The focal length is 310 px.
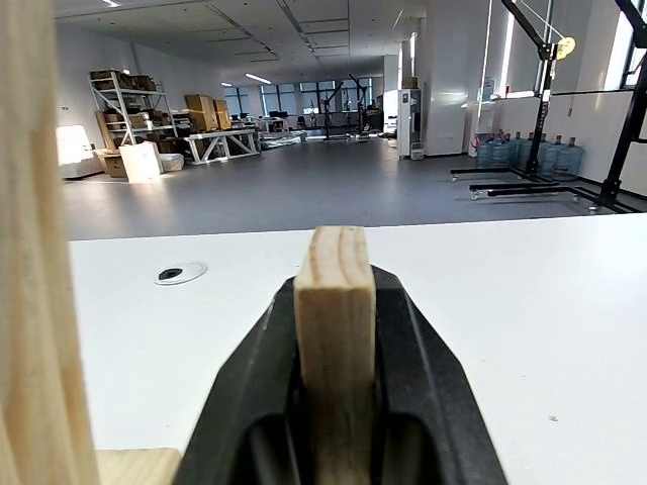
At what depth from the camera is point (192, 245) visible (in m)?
0.45

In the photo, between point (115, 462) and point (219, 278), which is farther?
point (219, 278)

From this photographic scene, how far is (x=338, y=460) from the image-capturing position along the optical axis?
0.07m

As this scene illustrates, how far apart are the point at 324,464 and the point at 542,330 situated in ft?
0.79

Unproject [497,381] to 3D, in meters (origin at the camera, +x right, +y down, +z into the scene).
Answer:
(0.106, 0.082, 0.203)

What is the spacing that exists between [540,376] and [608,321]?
0.10m

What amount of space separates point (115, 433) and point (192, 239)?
0.32 m

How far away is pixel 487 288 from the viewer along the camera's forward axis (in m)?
0.30

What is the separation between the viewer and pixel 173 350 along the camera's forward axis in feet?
0.82

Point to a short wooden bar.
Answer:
(343, 334)

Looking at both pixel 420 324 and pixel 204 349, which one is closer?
pixel 420 324

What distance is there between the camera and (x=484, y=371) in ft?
0.69

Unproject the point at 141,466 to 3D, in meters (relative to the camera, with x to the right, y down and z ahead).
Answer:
(-0.087, 0.092, 0.135)

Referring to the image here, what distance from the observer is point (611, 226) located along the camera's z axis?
410 millimetres

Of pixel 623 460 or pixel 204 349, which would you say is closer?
pixel 623 460

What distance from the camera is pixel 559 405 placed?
0.18 m

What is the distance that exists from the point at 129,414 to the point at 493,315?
28.0 centimetres

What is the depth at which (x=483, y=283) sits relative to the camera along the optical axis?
30.7cm
